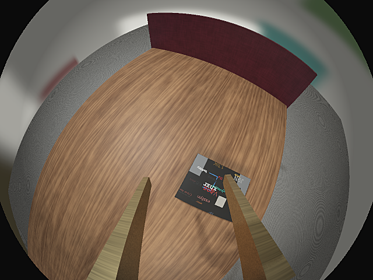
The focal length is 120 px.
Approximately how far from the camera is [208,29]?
0.38 m

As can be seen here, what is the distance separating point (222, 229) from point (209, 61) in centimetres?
70.7

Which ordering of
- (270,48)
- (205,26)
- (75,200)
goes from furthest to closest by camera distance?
(205,26), (270,48), (75,200)

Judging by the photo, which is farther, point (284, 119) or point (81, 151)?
point (284, 119)

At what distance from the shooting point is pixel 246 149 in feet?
1.19

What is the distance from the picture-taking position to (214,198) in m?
0.27

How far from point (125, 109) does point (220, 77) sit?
0.43m

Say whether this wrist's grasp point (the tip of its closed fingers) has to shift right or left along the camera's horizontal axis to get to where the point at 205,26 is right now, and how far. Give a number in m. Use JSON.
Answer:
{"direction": "right", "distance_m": 0.081}

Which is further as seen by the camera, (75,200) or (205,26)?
(205,26)

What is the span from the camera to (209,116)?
40.4cm

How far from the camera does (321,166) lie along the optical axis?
1.21m

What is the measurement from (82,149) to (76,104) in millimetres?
2106

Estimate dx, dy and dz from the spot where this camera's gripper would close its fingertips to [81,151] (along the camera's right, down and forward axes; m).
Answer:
(-0.392, -0.003, 0.205)

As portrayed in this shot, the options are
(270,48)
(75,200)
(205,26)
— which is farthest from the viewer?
(205,26)

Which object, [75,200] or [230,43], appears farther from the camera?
[230,43]

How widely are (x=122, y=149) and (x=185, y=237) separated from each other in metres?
0.32

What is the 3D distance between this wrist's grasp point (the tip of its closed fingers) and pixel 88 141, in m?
0.43

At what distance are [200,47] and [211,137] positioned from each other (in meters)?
0.47

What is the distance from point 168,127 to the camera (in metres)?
0.38

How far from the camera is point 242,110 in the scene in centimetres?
42.4

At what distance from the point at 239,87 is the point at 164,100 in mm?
335

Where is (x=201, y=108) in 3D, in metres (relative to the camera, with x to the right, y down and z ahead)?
(0.052, -0.112, 0.417)

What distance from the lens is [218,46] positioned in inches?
17.14

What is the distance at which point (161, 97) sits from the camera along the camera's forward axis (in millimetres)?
432

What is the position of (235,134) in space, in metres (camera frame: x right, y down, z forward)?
(0.163, -0.018, 0.382)

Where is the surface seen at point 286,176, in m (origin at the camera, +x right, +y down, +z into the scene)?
(1.316, 0.477, 1.168)

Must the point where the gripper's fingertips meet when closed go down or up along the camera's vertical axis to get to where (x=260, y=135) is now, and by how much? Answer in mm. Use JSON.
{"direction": "up", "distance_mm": 61}
